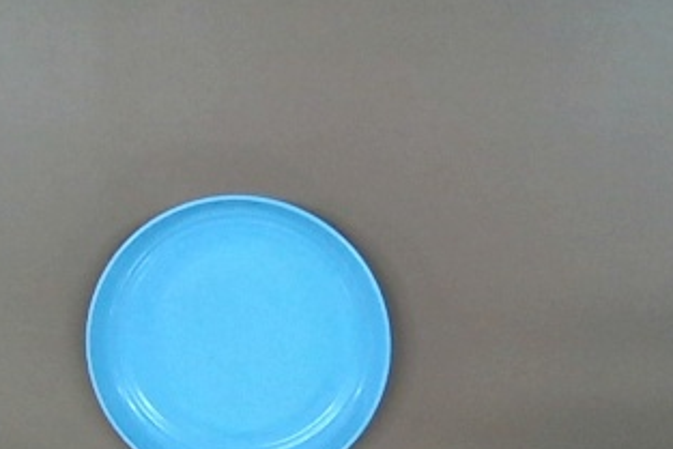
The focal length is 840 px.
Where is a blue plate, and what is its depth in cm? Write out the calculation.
Location: (239, 329)
Edges: (87, 343), (390, 343)
Size in the image = 390 - 87 = 303 px
Real size ≈ 20.1 cm
Distance from the camera = focal length * real size / size in the image = 840 * 20.1 / 303 = 55.7 cm
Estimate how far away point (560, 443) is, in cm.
57.7
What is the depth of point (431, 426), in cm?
57.7
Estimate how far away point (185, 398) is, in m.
0.57
